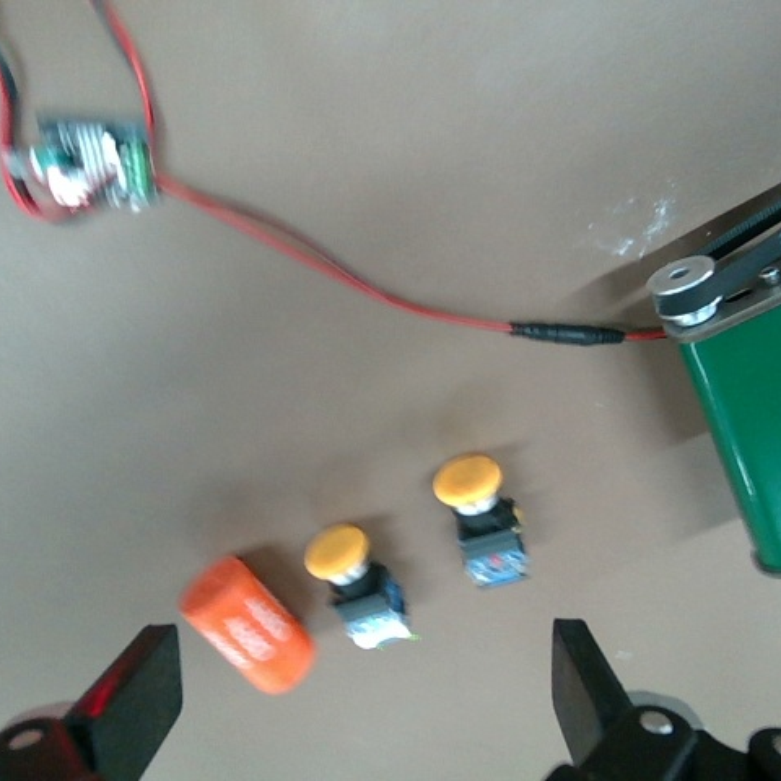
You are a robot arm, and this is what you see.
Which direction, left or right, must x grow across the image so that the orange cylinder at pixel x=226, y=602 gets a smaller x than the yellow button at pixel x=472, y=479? Right.
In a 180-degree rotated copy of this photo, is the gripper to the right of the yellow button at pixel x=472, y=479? Yes.
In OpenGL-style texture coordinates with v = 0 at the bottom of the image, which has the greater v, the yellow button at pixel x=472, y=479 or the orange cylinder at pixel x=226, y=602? The yellow button.
